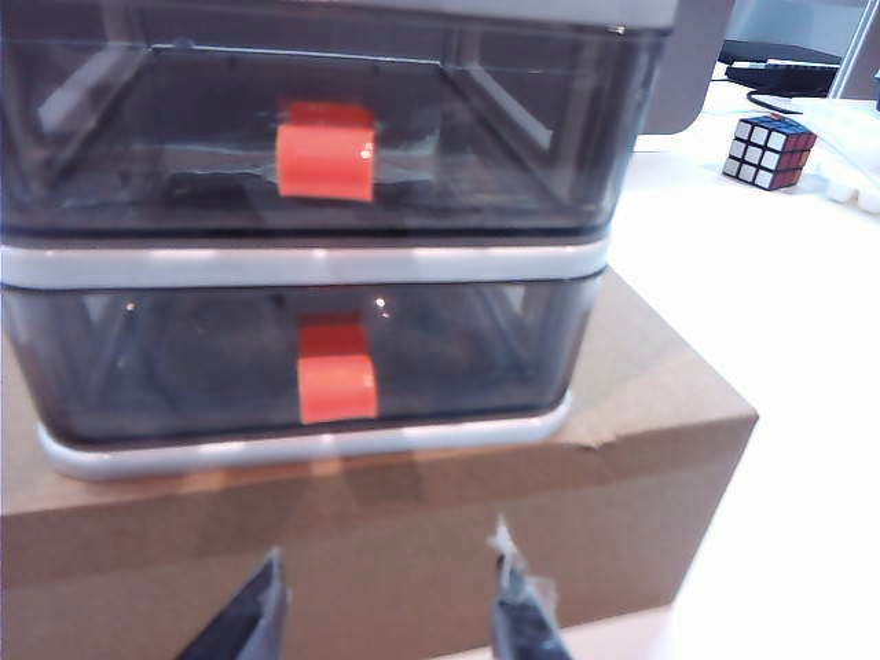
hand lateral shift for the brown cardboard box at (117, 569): Left by 3 inches
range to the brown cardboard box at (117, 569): 6 inches
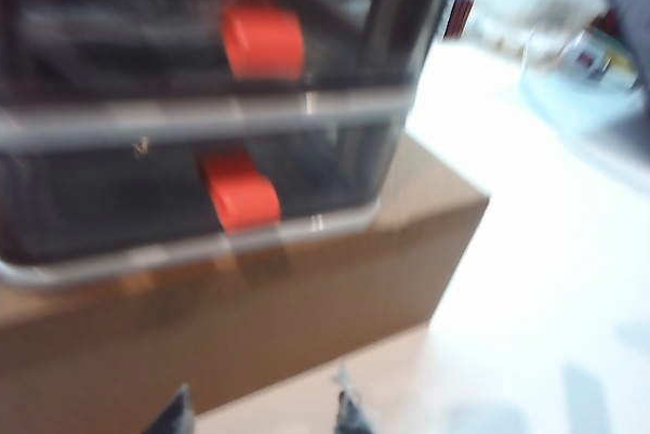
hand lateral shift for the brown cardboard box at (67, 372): Left by 3 inches
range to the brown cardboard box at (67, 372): 6 inches
